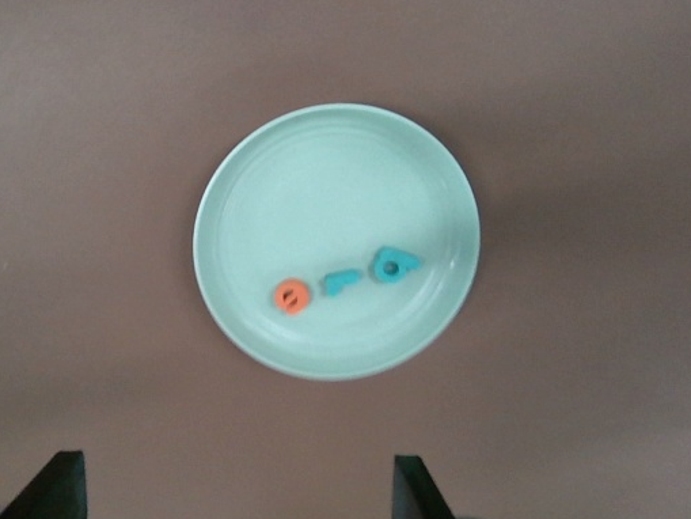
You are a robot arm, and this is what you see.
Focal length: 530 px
Tell me how far into the scene the green plate sits, measured from the camera. Roughly is fine. Say it as you would aloud. Thirty-seven centimetres.
Grasp planning: width of the green plate? Roughly is fine. Say it as you would aloud. Twenty centimetres.
